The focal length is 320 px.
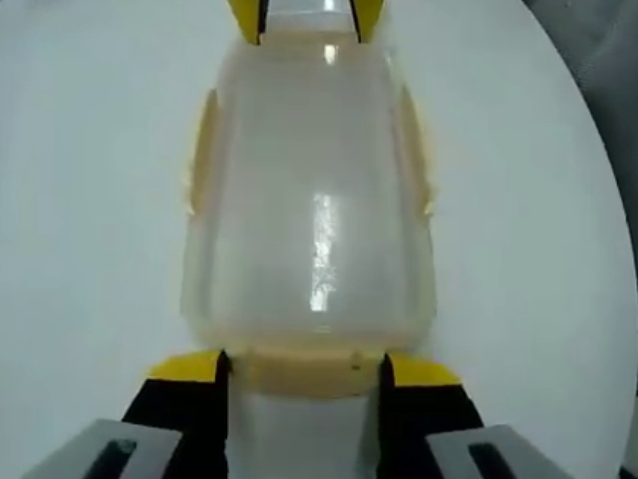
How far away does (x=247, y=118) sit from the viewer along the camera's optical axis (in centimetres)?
16.8

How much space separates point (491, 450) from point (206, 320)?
0.123 meters

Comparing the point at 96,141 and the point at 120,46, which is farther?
the point at 120,46

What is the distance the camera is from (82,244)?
0.485 ft

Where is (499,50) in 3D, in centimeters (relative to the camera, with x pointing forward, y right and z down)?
(19.1, 14.5, -14.3)

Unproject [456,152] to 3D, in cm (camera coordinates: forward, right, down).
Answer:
(16.2, 7.7, -4.7)

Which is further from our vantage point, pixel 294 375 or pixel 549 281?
pixel 549 281

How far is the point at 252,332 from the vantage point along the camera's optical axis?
13.4 centimetres

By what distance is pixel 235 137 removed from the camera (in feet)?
0.539

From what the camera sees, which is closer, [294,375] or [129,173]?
[294,375]

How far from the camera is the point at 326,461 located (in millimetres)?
118

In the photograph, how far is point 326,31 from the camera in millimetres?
192

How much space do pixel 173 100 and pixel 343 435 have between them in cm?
20.9

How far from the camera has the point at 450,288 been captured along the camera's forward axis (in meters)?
0.141

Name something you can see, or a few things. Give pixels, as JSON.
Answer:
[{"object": "clear container", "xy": [309, 209]}]

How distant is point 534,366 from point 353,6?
218mm

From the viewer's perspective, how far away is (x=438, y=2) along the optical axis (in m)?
0.209

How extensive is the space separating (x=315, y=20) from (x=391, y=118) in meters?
0.107
